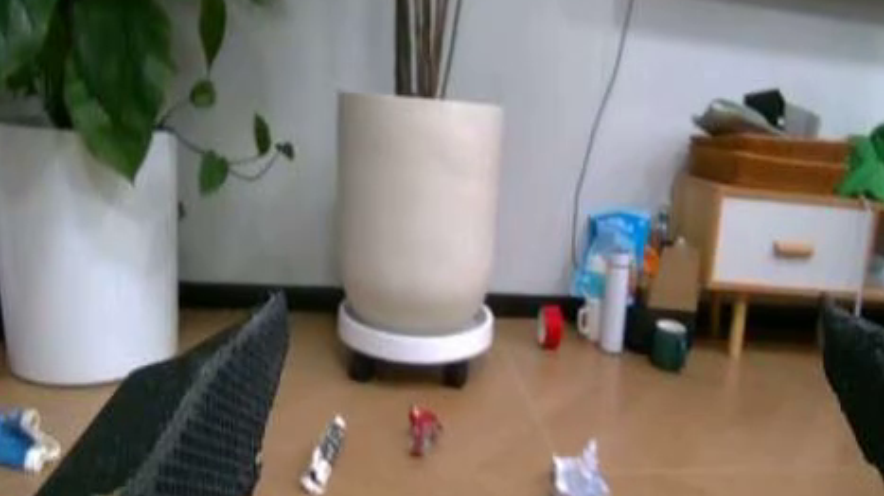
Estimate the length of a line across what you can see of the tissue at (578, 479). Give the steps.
Real size ≈ 9.7 cm
Opposite edges: (551, 487), (602, 473)
Size in the image = √((602 − 551)² + (487 − 473)²) = 53 px
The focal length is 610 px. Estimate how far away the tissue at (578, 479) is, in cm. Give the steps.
Distance = focal length × real size / size in the image = 610 × 9.7 / 53 = 111.6 cm
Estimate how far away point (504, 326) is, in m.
1.893
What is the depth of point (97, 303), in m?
1.292
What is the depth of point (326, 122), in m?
1.797
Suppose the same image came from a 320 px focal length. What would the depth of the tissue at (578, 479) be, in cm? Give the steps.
Distance = focal length × real size / size in the image = 320 × 9.7 / 53 = 58.6 cm
